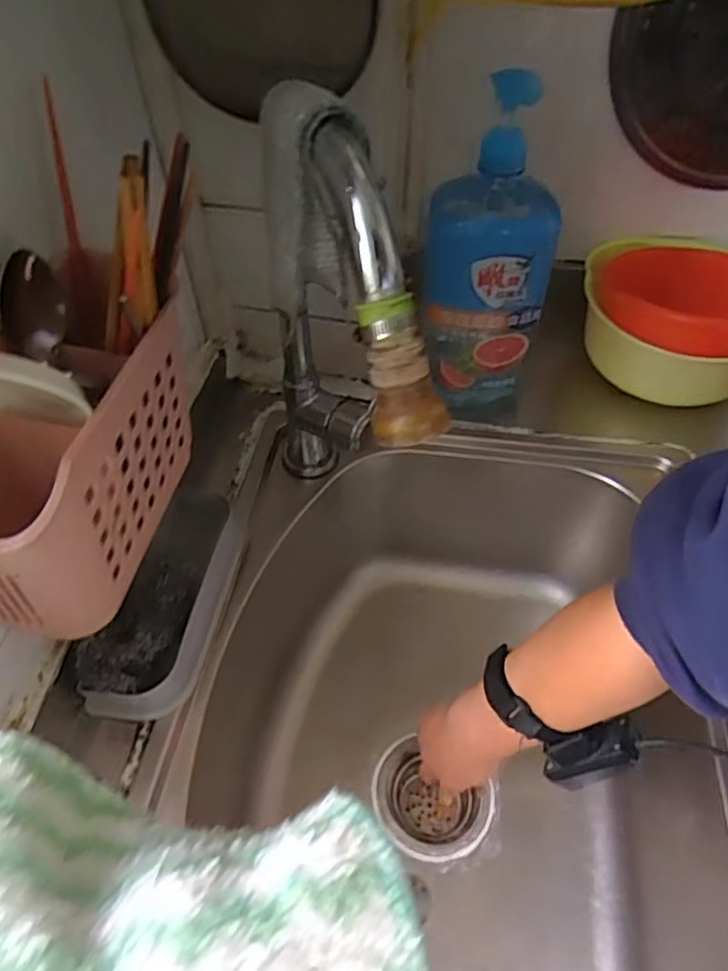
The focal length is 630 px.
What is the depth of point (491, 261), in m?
0.520
